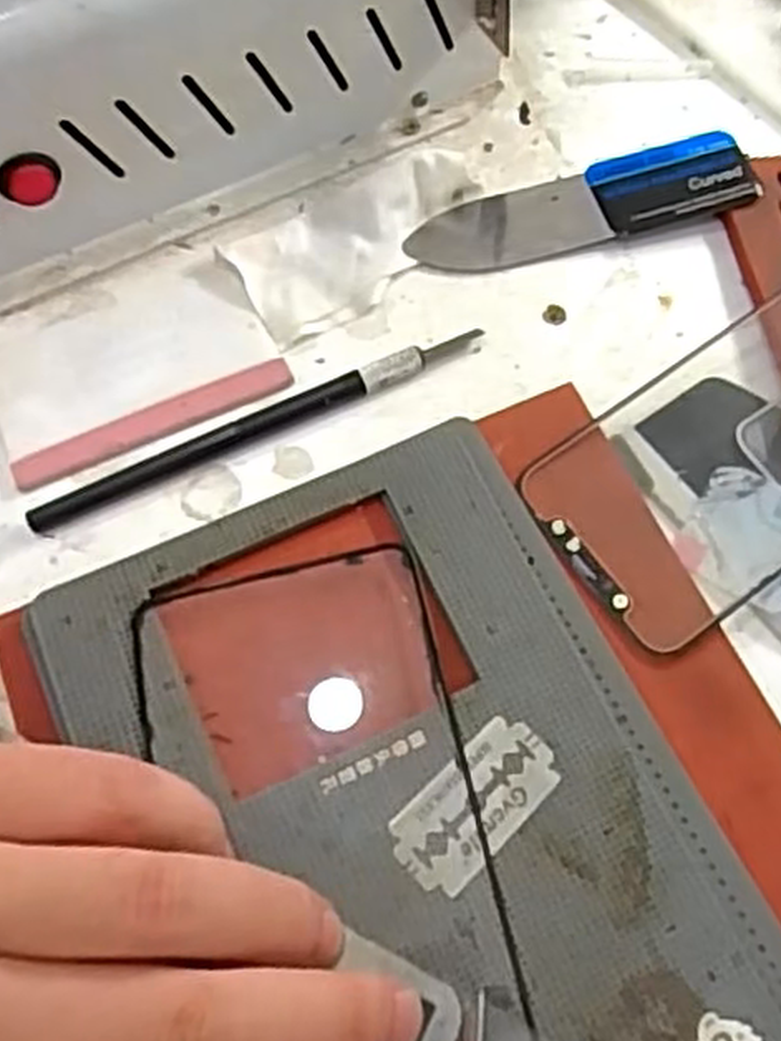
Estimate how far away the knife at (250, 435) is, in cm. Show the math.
Opposite edges: (26, 527), (481, 332)
Actual size across the line of sight ≈ 14.4 cm
Apparent size = √((481 - 26)² + (527 - 332)²) = 495 px
Focal length ≈ 1010 px
Depth = focal length · actual size / apparent size = 1010 · 14.4 / 495 = 29.4 cm
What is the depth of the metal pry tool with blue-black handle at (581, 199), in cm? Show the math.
Opposite edges: (409, 258), (750, 163)
Actual size across the line of sight ≈ 11.9 cm
Apparent size = √((750 - 409)² + (258 - 163)²) = 354 px
Depth = focal length · actual size / apparent size = 1010 · 11.9 / 354 = 34.0 cm
